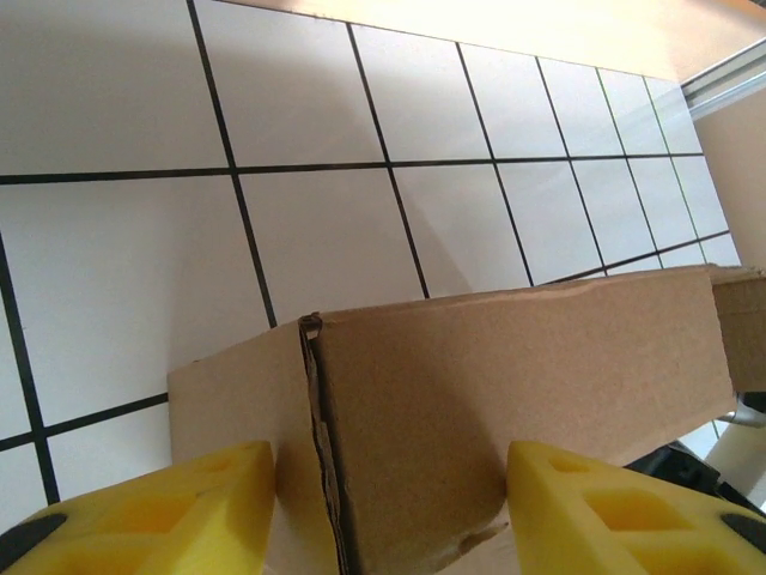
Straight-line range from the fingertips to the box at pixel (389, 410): 1.4 centimetres.
